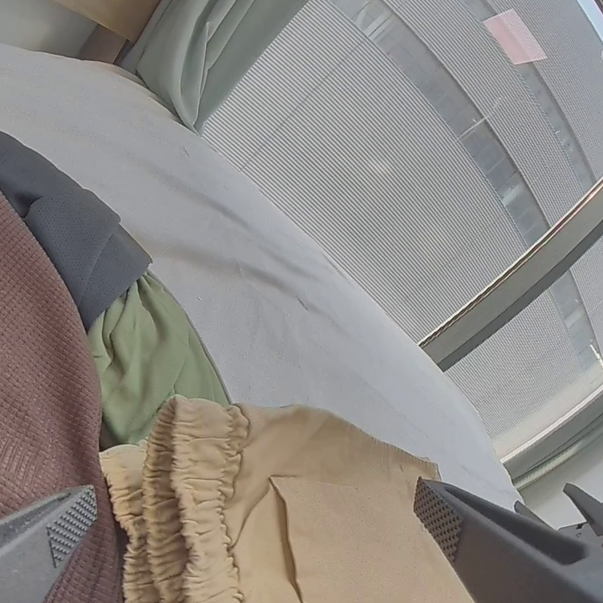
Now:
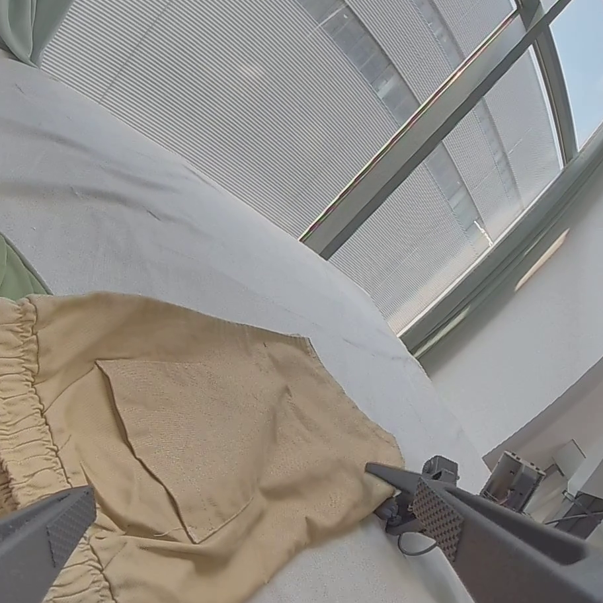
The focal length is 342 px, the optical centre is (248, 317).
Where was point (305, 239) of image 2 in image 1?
[424, 346]
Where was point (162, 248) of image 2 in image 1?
[311, 342]
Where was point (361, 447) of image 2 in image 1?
hidden
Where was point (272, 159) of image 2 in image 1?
[405, 260]
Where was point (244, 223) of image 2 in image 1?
[374, 323]
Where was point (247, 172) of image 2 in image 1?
[378, 270]
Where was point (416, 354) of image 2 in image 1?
[518, 485]
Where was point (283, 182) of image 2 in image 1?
[412, 286]
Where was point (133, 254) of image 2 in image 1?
[287, 345]
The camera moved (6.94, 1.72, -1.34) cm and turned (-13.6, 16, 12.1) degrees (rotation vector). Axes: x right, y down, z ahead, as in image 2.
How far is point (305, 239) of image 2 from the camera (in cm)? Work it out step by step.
Same point in image 1: (424, 346)
Lens distortion: too large to triangulate
Depth ~ 156.0 cm
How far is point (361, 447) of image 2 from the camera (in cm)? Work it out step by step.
Same point in image 1: hidden, so can't triangulate
Depth ~ 40.4 cm
